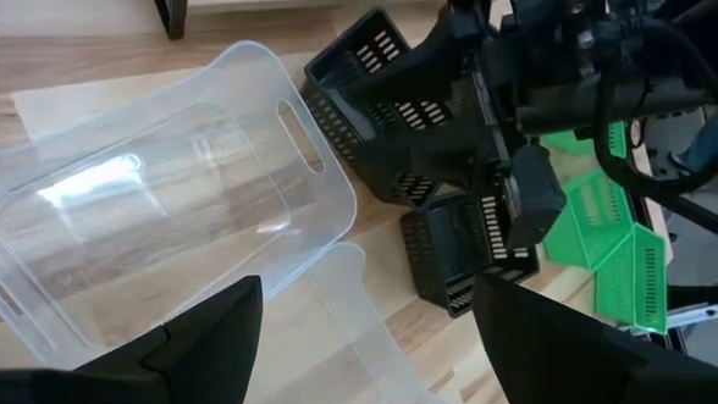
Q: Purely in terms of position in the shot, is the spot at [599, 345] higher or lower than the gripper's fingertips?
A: lower
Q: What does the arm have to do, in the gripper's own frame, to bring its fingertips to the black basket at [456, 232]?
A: right by 13.2 cm; down by 10.9 cm; forward by 32.7 cm
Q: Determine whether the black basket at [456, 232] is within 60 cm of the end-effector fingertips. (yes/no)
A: yes
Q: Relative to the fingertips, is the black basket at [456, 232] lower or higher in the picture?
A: higher
